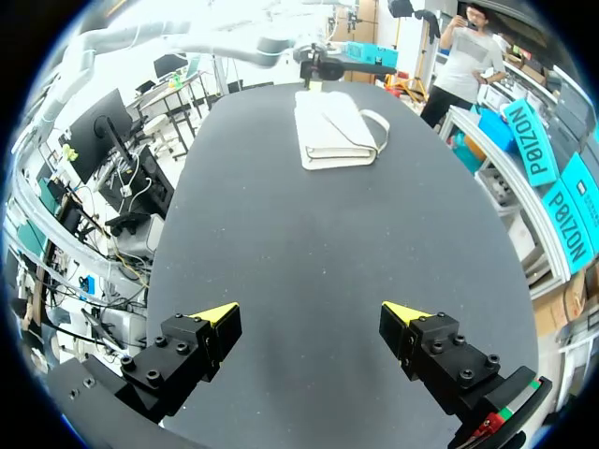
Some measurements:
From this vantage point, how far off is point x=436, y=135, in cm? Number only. 45.1
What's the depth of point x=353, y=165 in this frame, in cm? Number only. 35.2
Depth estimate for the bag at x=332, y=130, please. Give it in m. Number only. 0.317
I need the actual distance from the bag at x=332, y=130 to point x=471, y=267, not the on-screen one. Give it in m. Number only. 0.335
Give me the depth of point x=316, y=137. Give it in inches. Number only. 12.1
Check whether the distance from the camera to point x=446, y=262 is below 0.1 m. no
